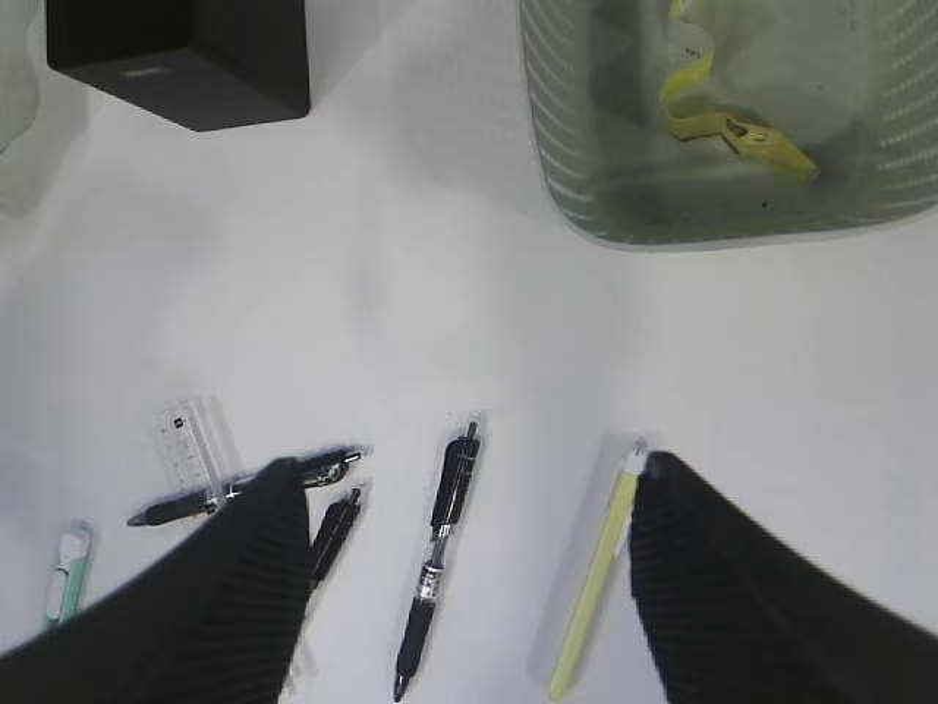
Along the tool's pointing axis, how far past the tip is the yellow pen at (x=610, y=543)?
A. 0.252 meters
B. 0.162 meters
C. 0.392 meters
B
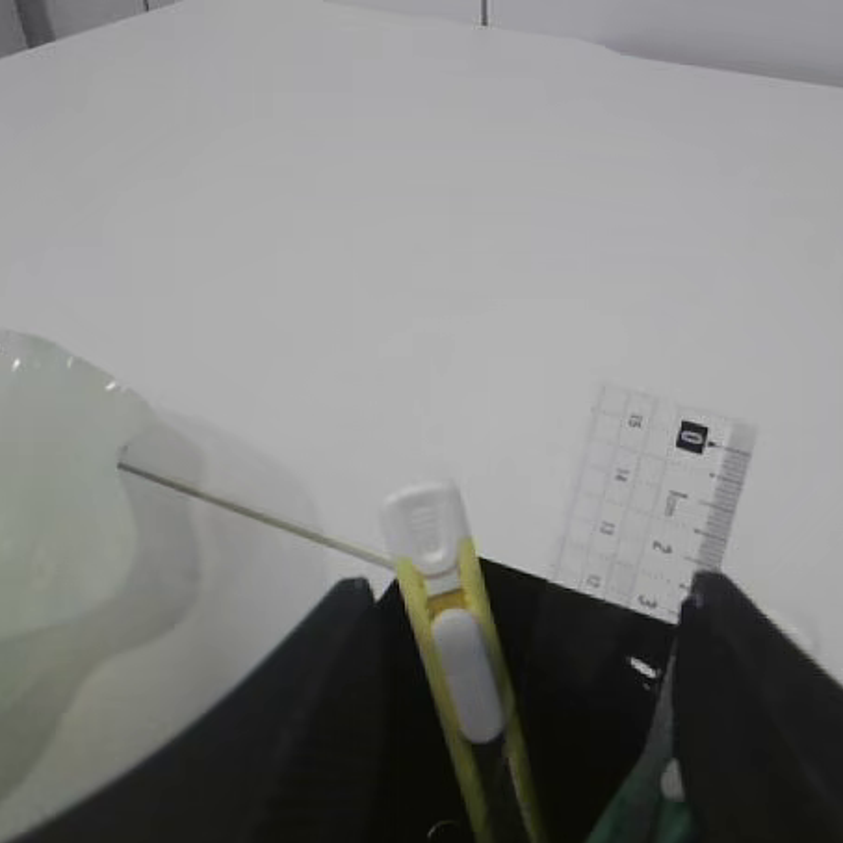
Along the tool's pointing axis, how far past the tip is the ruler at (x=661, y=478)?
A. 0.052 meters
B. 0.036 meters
B
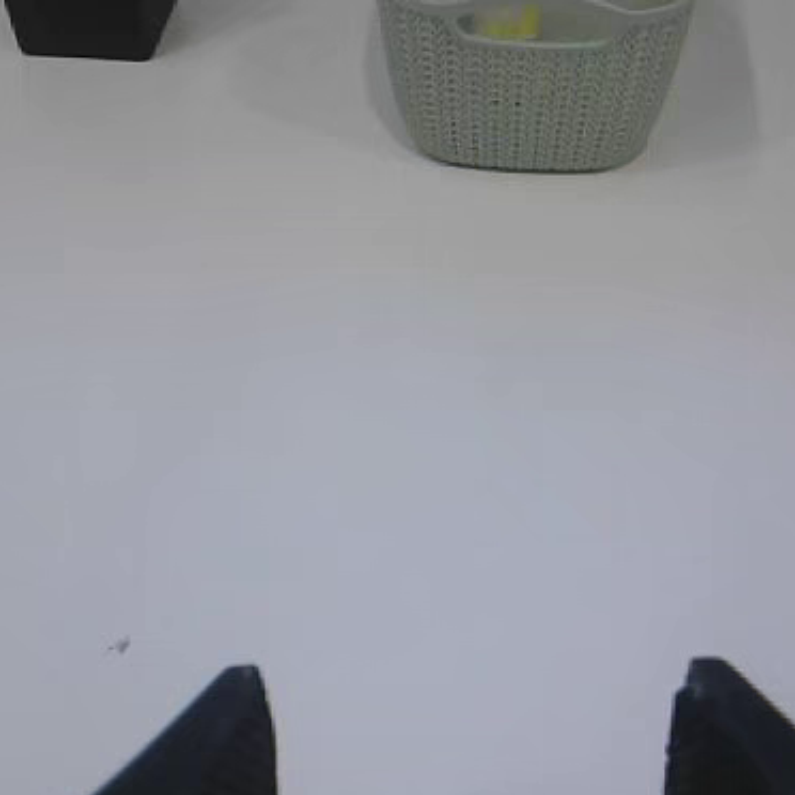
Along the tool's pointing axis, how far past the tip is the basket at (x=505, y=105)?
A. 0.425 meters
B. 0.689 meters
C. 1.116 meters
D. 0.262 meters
A
